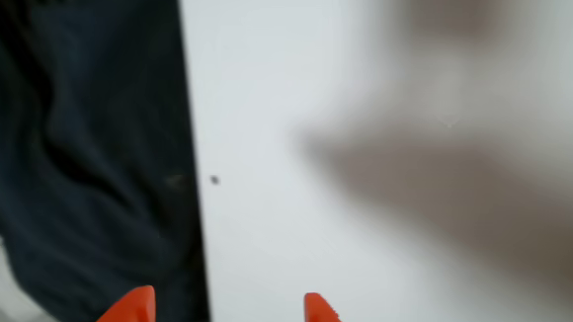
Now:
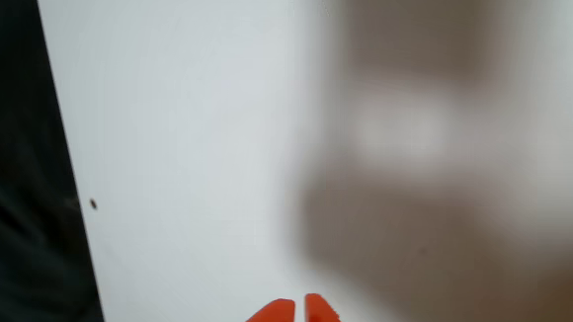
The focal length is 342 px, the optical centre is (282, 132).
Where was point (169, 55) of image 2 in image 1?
[339, 31]
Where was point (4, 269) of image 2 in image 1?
[105, 241]
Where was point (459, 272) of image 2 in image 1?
out of view
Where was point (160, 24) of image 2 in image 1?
[334, 0]
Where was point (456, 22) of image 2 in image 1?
out of view
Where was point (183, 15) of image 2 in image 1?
out of view
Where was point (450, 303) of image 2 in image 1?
out of view
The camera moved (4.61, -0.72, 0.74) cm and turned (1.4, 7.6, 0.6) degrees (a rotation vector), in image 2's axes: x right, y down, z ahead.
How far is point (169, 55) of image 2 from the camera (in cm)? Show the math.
Match in image 1: (339, 31)
Lens distortion: small
With the camera's turn undone = (339, 31) rotated by (-1.4, -7.6, -0.6) degrees = (292, 41)
Parallax in x = 292 - 169 = 123 px
Pixels from centre = 292 - 282 = 10 px
Depth = (focal length * move right - pixels from centre * move ahead) / parallax = (342 * 4.61 - 10 * 0.74) / 123 = (1576.62 - 7.4) / 123 = 1569.22 / 123 = 12.8 cm
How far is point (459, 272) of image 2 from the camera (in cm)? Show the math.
Match in image 1: out of view, so can't triangulate
Estimated depth ~ 9.3 cm
